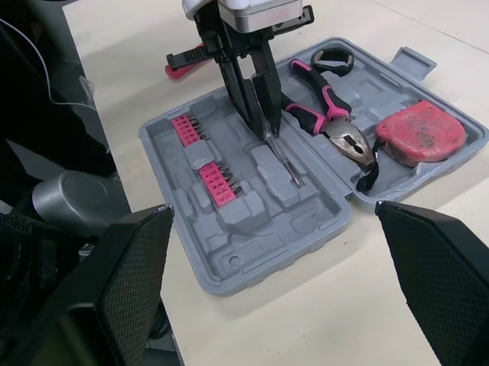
is the pink tape measure thinner than 0.025m across
Yes or no?
Answer: No
Work out which of the black tape roll and the pink tape measure is closer to the camera.
Answer: The pink tape measure
